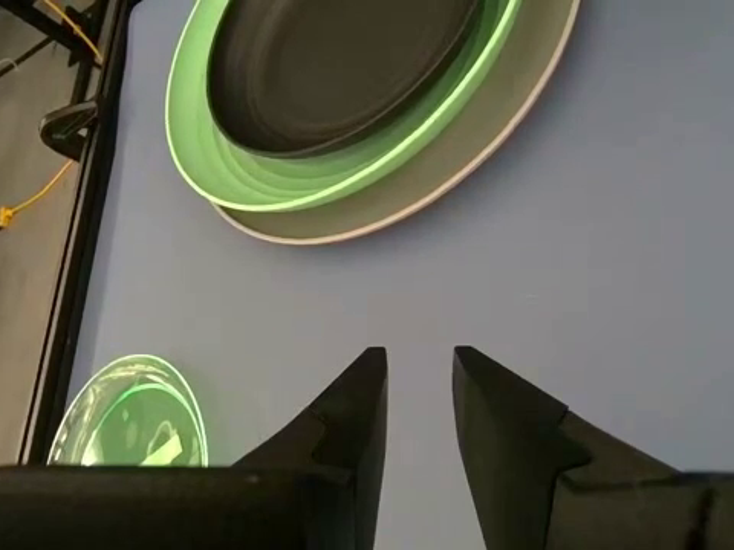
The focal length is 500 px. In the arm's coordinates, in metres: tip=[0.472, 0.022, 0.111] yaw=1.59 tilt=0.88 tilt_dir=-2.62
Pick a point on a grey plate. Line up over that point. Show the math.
Grey plate: at (347, 219)
Spot straight below the gripper: (540, 421)
Error right in the image ≈ -0.081 m
Error up in the image ≈ 0.107 m
Image right, in the arm's axes = (cos(yaw), sin(yaw)) = (cos(1.59), sin(1.59)) = (-0.019, 1.000)
Image up, in the arm's axes = (-sin(yaw), cos(yaw)) = (-1.000, -0.019)
Move = error right · image right + error up · image up = -0.081 · (-0.019, 1.000) + 0.107 · (-1.000, -0.019) = (-0.105, -0.083) m
Target = tip + move = (0.472, 0.022) + (-0.105, -0.083) = (0.367, -0.061) m
Distance to move = √((-0.105)² + (-0.083)²) = 0.134 m
Lined up already (within 0.02 m)? 0.134 ≥ 0.02, so no
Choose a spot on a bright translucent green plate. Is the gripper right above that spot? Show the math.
Bright translucent green plate: at (250, 182)
Spot straight below the gripper: (540, 421)
Error right in the image ≈ -0.144 m
Error up in the image ≈ 0.145 m
Image right, in the arm's axes = (cos(yaw), sin(yaw)) = (cos(1.59), sin(1.59)) = (-0.019, 1.000)
Image up, in the arm's axes = (-sin(yaw), cos(yaw)) = (-1.000, -0.019)
Move = error right · image right + error up · image up = -0.144 · (-0.019, 1.000) + 0.145 · (-1.000, -0.019) = (-0.142, -0.147) m
Target = tip + move = (0.472, 0.022) + (-0.142, -0.147) = (0.330, -0.125) m
Distance to move = √((-0.142)² + (-0.147)²) = 0.204 m
Lined up (within 0.02 m)? 0.204 ≥ 0.02, so no
